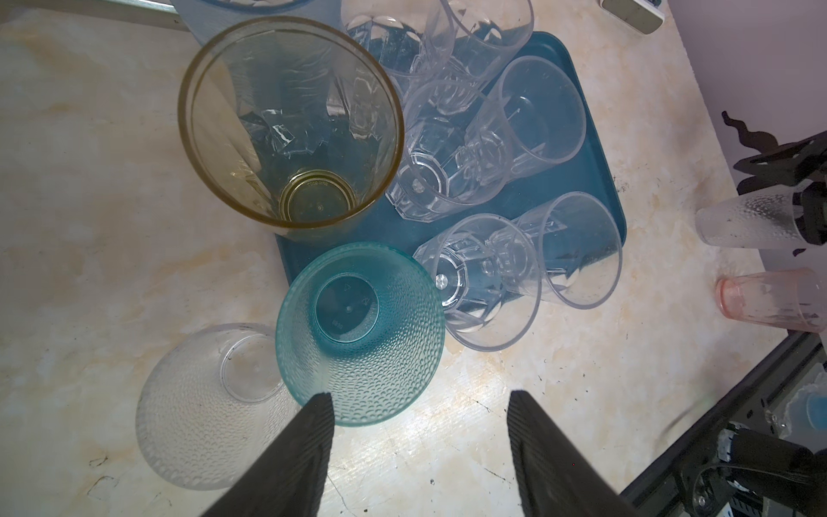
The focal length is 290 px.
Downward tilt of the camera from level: 70°
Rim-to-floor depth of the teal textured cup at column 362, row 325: 11.1 centimetres
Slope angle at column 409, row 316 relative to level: 89°
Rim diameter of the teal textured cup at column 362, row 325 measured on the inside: 7.2 centimetres
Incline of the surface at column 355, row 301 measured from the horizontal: 2°
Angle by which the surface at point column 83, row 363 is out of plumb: 90°
